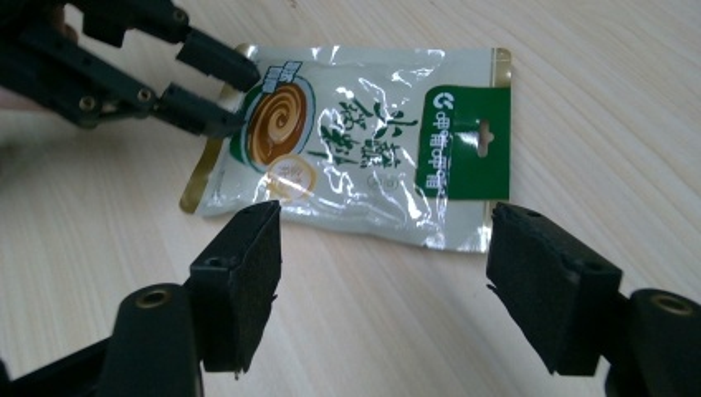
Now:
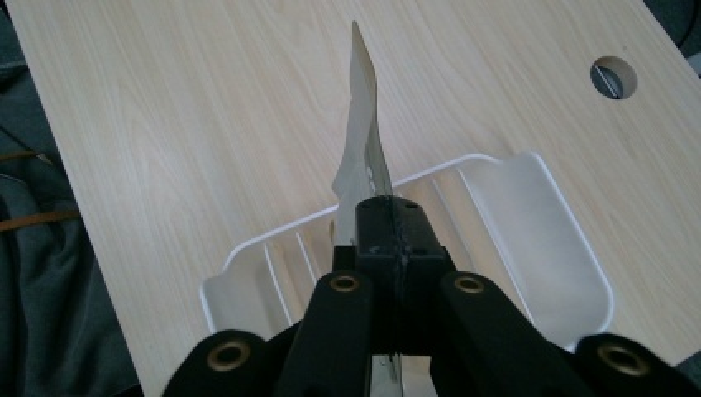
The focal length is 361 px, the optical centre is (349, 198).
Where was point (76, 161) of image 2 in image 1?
out of view
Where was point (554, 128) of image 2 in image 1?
out of view
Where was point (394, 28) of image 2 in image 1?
[639, 219]
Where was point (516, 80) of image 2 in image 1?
out of view
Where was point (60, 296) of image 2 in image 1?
out of view
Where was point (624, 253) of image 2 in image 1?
out of view
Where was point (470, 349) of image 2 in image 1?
on the gripper
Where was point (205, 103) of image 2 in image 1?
out of view
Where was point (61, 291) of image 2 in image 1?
out of view
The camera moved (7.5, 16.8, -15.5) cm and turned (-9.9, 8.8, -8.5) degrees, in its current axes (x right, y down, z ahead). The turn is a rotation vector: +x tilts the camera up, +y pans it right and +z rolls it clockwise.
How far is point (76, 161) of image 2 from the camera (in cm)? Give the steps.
In image 1: out of view, so can't triangulate
Depth ≈ 31.8 cm
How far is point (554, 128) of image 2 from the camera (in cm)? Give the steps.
In image 1: out of view, so can't triangulate
Depth ≈ 35.3 cm
